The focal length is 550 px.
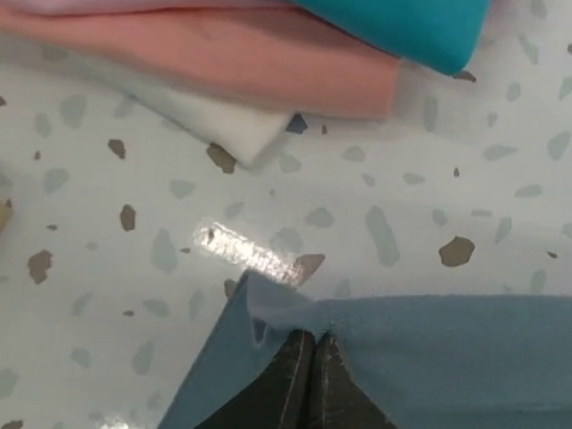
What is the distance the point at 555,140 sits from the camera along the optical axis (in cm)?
27.9

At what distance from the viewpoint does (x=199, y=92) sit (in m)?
0.278

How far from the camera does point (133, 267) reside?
0.940 feet

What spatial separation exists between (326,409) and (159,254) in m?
0.209

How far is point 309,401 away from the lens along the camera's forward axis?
0.099 m

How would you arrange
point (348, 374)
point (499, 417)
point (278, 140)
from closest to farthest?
point (348, 374) → point (499, 417) → point (278, 140)

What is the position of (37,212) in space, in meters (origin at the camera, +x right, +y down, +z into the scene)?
(-0.127, 0.000, 0.298)

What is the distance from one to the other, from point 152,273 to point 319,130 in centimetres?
11.3

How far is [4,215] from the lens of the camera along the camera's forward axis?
29.4cm

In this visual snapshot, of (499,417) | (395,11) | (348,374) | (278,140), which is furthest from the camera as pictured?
(278,140)

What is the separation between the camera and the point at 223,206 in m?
0.289

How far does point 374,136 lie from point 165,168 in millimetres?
110

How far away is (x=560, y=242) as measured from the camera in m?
0.267

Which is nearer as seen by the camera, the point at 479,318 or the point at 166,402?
the point at 479,318

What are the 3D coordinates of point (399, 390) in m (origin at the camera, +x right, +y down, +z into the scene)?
(0.054, 0.083, 0.251)

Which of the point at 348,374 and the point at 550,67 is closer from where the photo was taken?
the point at 348,374

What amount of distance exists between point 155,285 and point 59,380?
0.214 feet

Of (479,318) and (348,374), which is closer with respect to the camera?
(348,374)

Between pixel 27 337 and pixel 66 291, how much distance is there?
30 mm

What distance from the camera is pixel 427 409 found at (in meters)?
0.250

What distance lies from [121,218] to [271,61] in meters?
0.112

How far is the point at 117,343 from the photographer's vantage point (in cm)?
27.8

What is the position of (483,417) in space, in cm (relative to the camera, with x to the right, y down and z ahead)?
(9.5, 9.7, 24.8)
